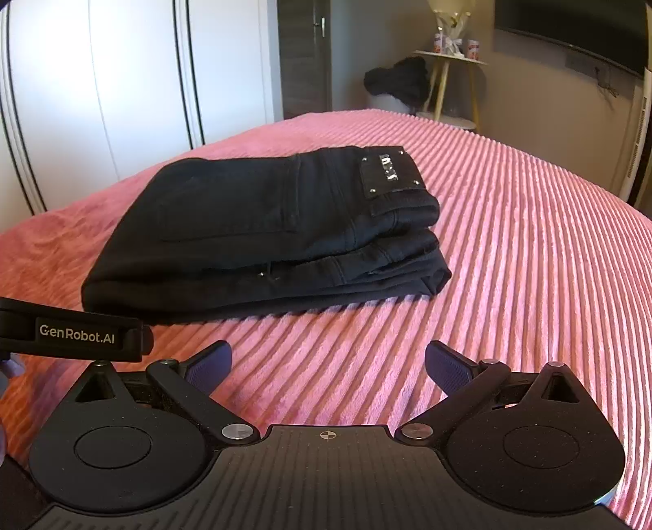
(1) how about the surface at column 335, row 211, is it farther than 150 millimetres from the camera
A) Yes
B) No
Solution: A)
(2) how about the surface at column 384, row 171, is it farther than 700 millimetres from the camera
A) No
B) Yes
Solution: A)
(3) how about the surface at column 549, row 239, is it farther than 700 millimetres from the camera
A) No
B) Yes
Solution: A)
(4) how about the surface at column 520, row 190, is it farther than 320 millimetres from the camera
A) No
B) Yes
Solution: B)
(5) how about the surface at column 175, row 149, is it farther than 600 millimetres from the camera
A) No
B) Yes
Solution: B)
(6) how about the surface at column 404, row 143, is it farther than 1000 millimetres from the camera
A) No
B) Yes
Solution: A)
